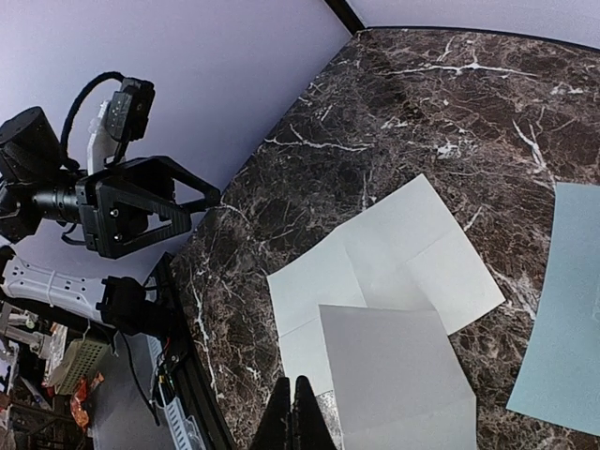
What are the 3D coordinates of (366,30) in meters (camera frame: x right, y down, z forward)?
(0.170, -0.443, 0.625)

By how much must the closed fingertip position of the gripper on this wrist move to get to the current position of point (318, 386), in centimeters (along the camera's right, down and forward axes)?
(3.0, 12.6, 23.2)

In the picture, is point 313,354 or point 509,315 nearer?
point 509,315

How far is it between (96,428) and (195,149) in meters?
0.743

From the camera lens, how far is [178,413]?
1.445ft

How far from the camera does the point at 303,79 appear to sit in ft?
2.287

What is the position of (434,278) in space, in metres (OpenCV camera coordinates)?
(0.144, 0.053, 0.299)

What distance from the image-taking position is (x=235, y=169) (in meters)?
0.720

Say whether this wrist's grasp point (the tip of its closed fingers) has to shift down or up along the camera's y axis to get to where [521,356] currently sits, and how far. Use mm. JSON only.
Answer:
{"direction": "down", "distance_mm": 59}

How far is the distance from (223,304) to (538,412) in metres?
0.449

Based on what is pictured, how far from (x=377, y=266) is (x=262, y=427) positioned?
0.305 m

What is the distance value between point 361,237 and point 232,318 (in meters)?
0.233

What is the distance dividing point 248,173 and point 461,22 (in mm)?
506

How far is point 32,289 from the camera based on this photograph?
40.5cm

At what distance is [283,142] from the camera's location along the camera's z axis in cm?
60.9

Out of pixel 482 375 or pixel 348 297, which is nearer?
pixel 482 375

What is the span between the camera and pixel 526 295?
22.9 cm

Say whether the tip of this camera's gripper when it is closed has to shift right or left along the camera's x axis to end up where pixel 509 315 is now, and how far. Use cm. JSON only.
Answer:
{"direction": "right", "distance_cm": 19.3}

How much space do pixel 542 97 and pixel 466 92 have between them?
11.0 centimetres

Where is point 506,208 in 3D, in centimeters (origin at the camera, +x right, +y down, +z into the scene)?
(21.8, -1.7, 27.5)

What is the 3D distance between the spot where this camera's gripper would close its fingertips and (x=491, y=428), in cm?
22.8

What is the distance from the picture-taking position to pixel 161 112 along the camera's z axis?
1.922 feet

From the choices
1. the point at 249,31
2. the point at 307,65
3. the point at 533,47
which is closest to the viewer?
the point at 533,47

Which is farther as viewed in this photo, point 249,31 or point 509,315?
point 249,31

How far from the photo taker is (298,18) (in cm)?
62.5

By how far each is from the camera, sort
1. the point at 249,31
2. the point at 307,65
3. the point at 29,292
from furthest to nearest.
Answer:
the point at 307,65
the point at 249,31
the point at 29,292

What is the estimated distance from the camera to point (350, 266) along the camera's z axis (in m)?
0.376
